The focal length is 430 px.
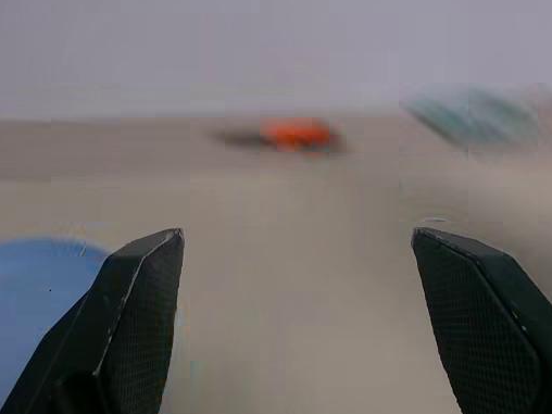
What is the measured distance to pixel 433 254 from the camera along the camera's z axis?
0.093 m

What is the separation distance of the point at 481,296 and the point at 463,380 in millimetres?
18

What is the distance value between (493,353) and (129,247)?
0.218 feet

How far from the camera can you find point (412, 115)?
2.247 ft

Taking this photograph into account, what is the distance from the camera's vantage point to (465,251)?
0.080 meters

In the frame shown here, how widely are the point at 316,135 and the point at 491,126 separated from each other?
0.819ft

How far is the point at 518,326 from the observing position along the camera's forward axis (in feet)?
0.209

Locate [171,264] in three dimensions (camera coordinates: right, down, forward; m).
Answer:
(-0.022, 0.012, 0.091)

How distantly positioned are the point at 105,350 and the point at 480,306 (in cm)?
6.0

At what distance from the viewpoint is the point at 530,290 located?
0.069 meters

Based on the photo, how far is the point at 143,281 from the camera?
7.3 cm

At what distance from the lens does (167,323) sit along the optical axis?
0.085 meters

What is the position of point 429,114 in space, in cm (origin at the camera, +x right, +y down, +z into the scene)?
(23.4, -14.1, 66.0)

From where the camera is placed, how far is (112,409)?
0.059 metres

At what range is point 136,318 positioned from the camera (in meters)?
0.068

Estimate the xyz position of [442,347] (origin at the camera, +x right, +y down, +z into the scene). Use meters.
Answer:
(0.034, 0.029, 0.088)
